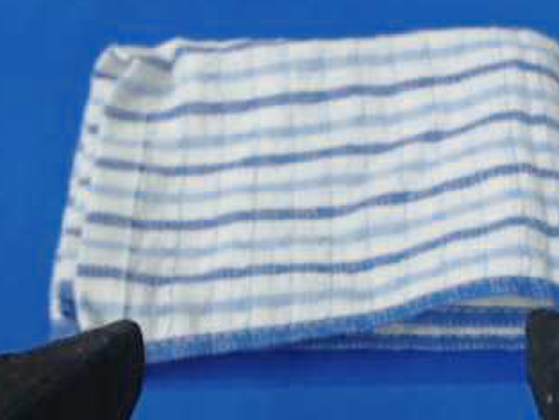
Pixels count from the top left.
- How much further from the camera does the surface at <241, 133> appear to be than the surface at <331, 419>?
- ~78 millimeters.
- Between the surface at <158, 151> and the surface at <370, 100>, how far is it?
- ~78 millimeters.
- Locate the towel with one point.
- <331, 190>
